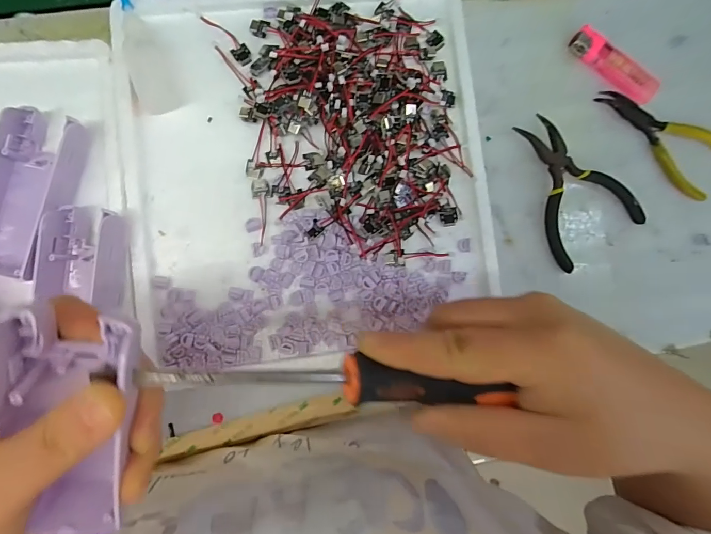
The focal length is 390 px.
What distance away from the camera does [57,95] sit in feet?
0.82

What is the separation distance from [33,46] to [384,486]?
0.35 m

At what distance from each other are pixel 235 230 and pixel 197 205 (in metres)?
0.03

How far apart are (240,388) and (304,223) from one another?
0.422 ft

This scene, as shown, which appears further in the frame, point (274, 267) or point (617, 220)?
point (617, 220)

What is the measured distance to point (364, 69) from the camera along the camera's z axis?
10.58 inches

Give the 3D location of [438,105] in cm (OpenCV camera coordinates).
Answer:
(6.1, -12.0, 28.3)

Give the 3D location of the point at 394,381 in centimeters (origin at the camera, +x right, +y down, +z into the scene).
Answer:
(1.6, 4.8, 17.2)

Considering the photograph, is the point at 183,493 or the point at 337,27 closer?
the point at 183,493

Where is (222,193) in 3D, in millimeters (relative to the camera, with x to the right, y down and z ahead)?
(-96, -53, 270)

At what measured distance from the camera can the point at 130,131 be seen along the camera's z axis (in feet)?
0.83

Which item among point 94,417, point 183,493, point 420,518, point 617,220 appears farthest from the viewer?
point 617,220

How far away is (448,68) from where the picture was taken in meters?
0.29

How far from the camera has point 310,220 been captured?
0.894 ft

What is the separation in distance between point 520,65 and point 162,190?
297 millimetres

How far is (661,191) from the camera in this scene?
33.1 cm

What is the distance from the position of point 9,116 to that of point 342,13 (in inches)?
9.23

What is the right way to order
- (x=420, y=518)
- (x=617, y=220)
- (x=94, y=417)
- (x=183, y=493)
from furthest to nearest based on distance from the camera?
(x=617, y=220), (x=183, y=493), (x=420, y=518), (x=94, y=417)

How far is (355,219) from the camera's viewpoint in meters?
0.27

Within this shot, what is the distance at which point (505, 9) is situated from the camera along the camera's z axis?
1.026ft

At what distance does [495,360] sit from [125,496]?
16.2 centimetres

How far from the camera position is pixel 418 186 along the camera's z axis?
0.28 meters

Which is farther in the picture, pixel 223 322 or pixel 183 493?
pixel 223 322
